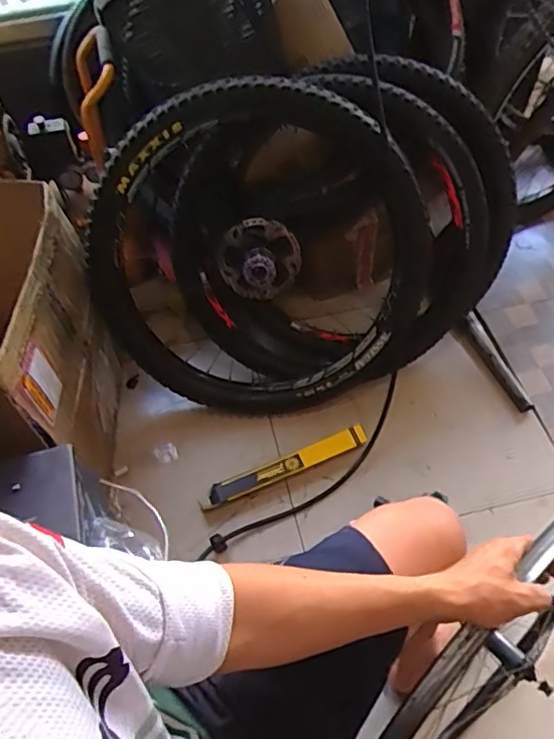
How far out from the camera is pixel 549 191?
167.9 centimetres

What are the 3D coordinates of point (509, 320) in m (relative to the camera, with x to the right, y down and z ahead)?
(0.591, -0.124, 1.474)

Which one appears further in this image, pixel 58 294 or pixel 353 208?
pixel 353 208

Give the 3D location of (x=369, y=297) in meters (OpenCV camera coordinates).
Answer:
(0.240, -0.188, 1.507)

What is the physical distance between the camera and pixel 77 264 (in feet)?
3.75

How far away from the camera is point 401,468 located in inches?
49.41

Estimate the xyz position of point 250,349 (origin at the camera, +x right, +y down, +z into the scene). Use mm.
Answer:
(-64, -47, 1398)

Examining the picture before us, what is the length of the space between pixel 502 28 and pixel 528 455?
37.26 inches

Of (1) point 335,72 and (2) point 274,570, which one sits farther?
(1) point 335,72

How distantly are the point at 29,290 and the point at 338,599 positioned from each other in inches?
26.75

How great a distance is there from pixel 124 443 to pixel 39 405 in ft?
1.28

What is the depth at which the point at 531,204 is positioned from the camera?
5.540ft

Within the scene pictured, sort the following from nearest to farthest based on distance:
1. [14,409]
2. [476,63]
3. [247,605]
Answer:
[247,605] → [14,409] → [476,63]

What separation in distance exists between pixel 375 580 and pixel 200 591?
0.18 m

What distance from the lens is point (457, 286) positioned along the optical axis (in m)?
1.26

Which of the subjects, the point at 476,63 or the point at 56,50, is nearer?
the point at 56,50

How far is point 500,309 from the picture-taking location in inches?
58.63

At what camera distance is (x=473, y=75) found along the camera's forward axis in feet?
4.59

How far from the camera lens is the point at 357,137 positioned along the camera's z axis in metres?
1.11

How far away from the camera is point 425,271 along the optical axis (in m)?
1.23

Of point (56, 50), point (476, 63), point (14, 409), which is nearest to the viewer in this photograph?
point (14, 409)

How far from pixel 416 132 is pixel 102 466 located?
35.34 inches

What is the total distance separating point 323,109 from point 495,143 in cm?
37.2
